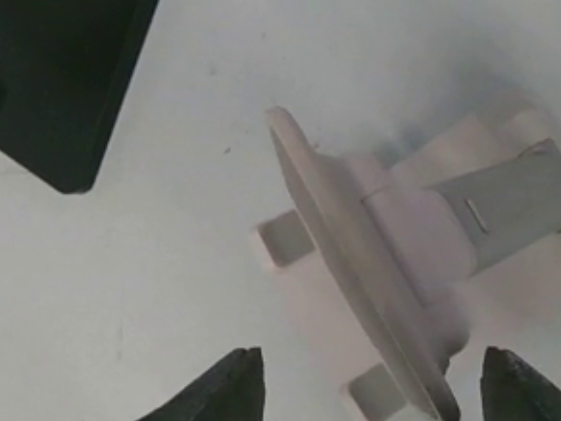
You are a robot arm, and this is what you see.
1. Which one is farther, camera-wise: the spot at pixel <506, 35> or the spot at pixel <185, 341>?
Of the spot at pixel <506, 35> and the spot at pixel <185, 341>, the more distant from the viewpoint is the spot at pixel <185, 341>.
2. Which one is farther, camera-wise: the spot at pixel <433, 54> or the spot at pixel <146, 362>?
Of the spot at pixel <433, 54> and the spot at pixel <146, 362>, the more distant from the viewpoint is the spot at pixel <146, 362>.
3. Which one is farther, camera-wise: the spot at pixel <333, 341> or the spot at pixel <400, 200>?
Of the spot at pixel <333, 341> and the spot at pixel <400, 200>, the more distant from the viewpoint is the spot at pixel <333, 341>.
